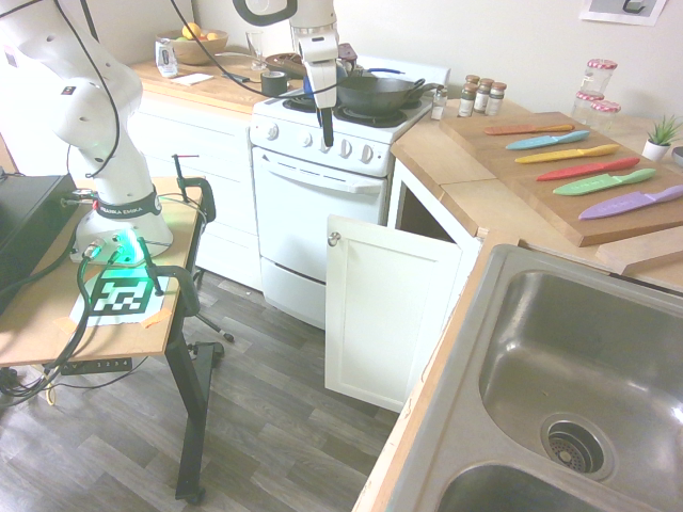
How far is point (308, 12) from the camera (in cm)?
72.9
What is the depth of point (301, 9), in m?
0.725
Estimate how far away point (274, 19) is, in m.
0.720
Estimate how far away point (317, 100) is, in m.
0.768
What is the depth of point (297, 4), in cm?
71.3
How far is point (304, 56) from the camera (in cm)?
73.0
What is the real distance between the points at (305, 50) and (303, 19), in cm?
5.9
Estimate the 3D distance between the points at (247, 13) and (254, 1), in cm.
2.3
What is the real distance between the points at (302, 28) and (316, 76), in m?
0.089
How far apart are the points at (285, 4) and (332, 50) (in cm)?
10.4
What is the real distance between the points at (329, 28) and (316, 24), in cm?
2.6
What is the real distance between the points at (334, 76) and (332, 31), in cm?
8.5
